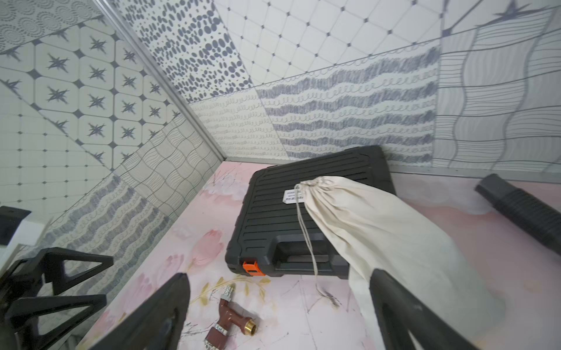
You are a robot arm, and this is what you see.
The z-distance from the camera to the surface at <322, 206> is 34.0 centimeters.
Comparing the surface at <262, 37> and the surface at <492, 41>, the smaller distance from the camera belongs to the surface at <492, 41>.
The additional distance from the camera to the surface at <122, 185>, beyond the surface at <389, 252>, is 39.1 centimeters.
The camera sees the surface at <345, 304> at a depth of 35.5 centimeters.
Looking through the camera, the surface at <285, 277> is about 43.3 centimeters away.
The distance of the surface at <322, 206> from the surface at <492, 41> is about 33.5 centimeters.
The distance from the surface at <389, 252> to the surface at <285, 277> is 23.9 centimeters.
